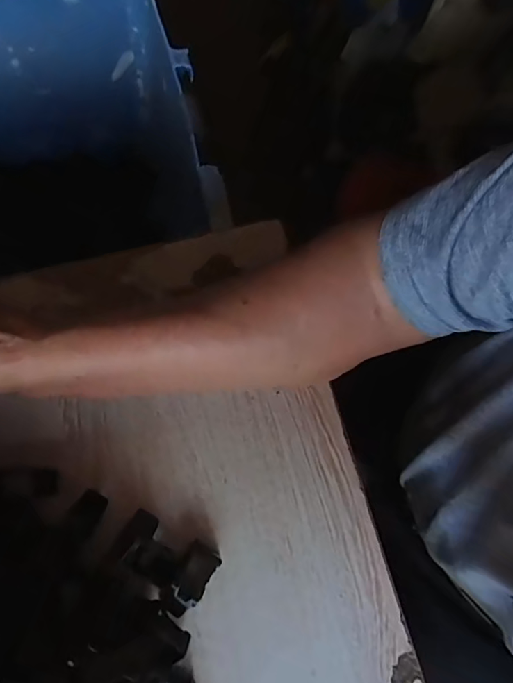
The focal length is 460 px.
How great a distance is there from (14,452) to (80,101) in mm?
506

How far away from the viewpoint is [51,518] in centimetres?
29.0

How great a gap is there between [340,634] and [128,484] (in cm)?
17.8

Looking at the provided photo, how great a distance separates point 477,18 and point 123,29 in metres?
0.519

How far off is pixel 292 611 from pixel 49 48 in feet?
2.052

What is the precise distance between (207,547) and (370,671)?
13.6cm

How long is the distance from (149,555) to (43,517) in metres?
0.077

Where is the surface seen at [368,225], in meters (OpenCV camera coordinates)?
(0.066, -0.073, 0.313)

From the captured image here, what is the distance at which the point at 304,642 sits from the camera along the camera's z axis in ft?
1.047

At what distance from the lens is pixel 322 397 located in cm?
36.5

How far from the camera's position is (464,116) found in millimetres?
798

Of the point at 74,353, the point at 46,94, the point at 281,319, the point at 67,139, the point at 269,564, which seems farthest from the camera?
the point at 67,139

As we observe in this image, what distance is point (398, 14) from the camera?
958 mm

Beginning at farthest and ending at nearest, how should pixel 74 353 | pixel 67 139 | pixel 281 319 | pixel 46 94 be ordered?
pixel 67 139
pixel 46 94
pixel 281 319
pixel 74 353

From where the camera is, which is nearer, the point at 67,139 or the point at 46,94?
the point at 46,94

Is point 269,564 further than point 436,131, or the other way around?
point 436,131

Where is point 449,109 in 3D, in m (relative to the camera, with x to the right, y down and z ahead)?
(0.292, -0.369, 0.805)

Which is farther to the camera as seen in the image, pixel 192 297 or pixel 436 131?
pixel 436 131

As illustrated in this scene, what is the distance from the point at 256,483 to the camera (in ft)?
1.112

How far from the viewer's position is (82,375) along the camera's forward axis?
26.8cm

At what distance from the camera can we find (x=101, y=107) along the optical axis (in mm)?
619

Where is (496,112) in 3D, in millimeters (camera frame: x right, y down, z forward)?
(338, -337, 756)

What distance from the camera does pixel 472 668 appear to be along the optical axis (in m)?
0.502
